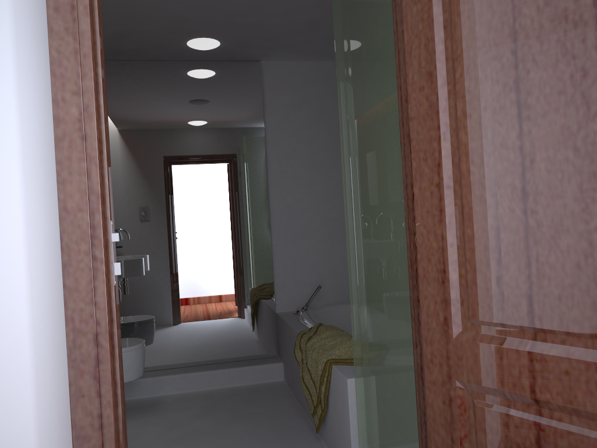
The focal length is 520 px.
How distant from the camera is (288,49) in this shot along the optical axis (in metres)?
3.63

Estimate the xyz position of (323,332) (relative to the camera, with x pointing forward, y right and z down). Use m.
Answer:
(2.80, 0.14, 0.59)

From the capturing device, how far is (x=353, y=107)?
2018 millimetres

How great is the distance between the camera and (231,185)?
377 centimetres

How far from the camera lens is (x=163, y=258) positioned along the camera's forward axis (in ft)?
12.0

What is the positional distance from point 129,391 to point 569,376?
3.11 metres

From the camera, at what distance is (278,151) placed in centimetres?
386

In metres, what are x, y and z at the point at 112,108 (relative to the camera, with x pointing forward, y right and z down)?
(3.60, -1.29, -0.80)

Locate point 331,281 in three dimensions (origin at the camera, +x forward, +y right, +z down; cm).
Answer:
(393, 25, 44)

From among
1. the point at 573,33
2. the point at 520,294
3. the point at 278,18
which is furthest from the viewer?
the point at 278,18

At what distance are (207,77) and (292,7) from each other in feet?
3.41

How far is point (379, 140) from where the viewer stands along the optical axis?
5.82 feet

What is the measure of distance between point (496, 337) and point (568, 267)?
0.21 metres

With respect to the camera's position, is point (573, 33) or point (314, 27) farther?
point (314, 27)

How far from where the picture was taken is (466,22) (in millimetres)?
1056

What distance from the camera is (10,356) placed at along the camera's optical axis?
1.05 m

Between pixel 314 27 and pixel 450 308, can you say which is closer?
pixel 450 308

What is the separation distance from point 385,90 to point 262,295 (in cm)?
238

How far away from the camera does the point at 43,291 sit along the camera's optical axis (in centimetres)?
107

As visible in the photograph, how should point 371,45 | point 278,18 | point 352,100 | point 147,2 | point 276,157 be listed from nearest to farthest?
point 371,45
point 352,100
point 147,2
point 278,18
point 276,157

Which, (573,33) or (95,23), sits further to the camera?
(95,23)

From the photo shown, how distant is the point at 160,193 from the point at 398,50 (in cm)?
270

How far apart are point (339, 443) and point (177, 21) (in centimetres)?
245
